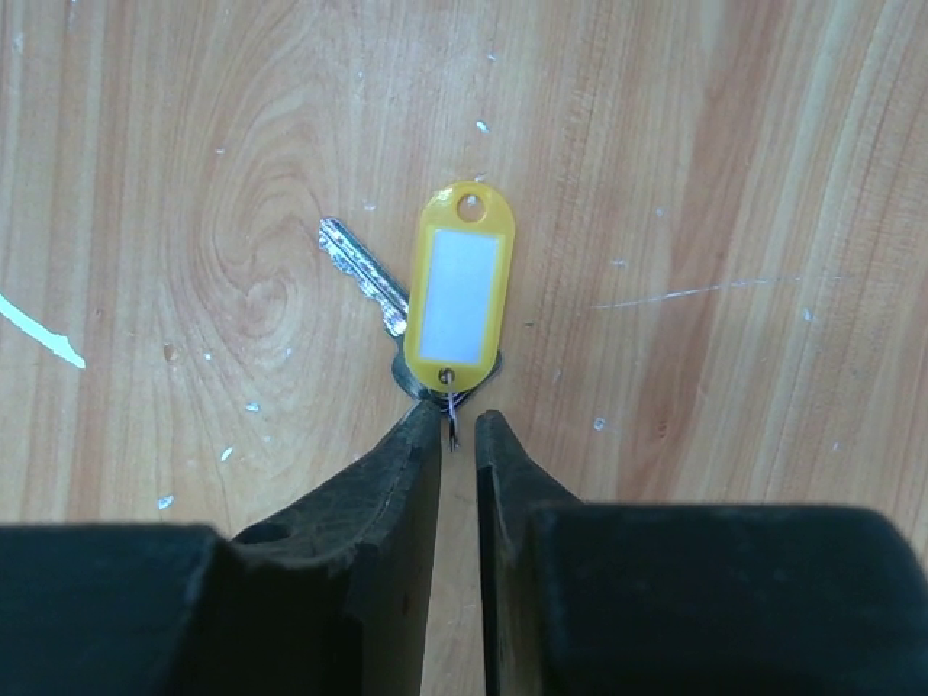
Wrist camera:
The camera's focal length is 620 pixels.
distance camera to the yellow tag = 142 millimeters.
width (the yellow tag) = 22 millimeters.
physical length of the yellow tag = 49 millimeters.
